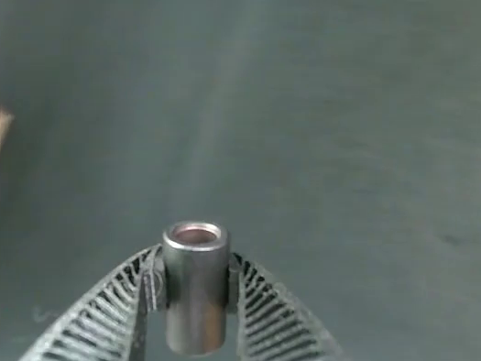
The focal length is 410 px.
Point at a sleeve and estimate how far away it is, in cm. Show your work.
Position in the image: (195, 298)
Edge pixels: (196, 222), (196, 355)
Size in pixels = 355 - 222 = 133 px
True size ≈ 4.0 cm
Depth = focal length * true size / size in pixels = 410 * 4.0 / 133 = 12.3 cm
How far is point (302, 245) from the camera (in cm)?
31.0
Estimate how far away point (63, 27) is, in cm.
41.1
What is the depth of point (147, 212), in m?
0.35
